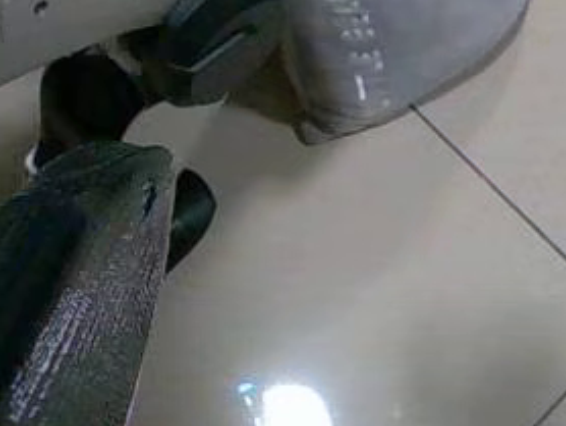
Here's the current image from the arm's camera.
distance from camera to the spot at pixel (548,153) (meters) = 0.664
camera-to-spot at pixel (227,51) distance (meters) = 0.412
proximity winner the spot at pixel (121,343) vs the spot at pixel (387,107) = spot at pixel (121,343)
the spot at pixel (528,45) or the spot at pixel (96,231) nearer camera = spot at pixel (96,231)
the spot at pixel (398,54) depth estimate (meters) = 0.608
